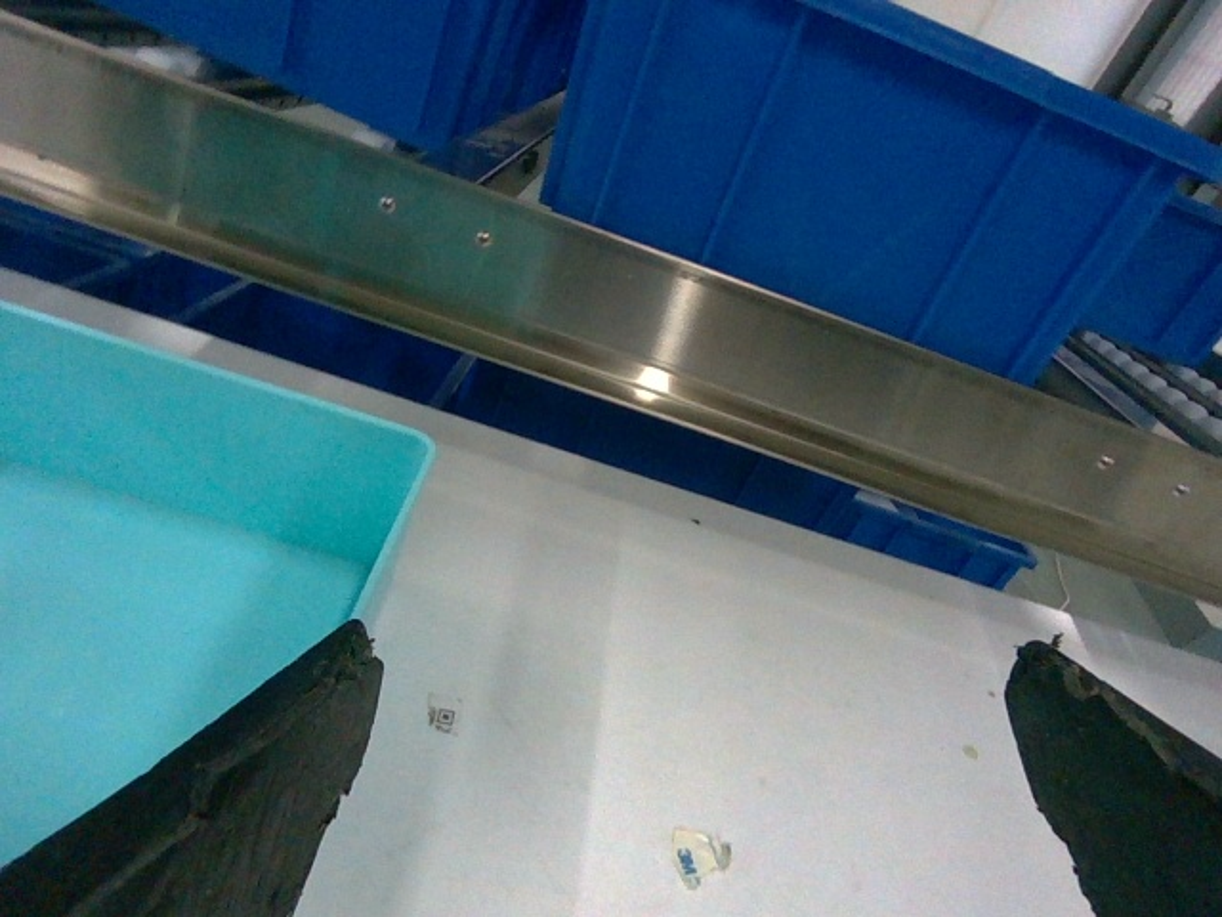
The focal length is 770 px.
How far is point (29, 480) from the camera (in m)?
0.40
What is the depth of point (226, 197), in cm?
43.4
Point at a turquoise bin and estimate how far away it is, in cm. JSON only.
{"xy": [201, 516], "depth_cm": 41.1}
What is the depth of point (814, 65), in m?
0.39
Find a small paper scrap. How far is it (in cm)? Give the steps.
Pixel: (701, 854)
Edges: (674, 858), (730, 858)
Span in pixels = 730 - 674 = 56 px
Actual span ≈ 2.8 cm
Depth = focal length · actual span / span in pixels = 770 · 2.8 / 56 = 38.5 cm
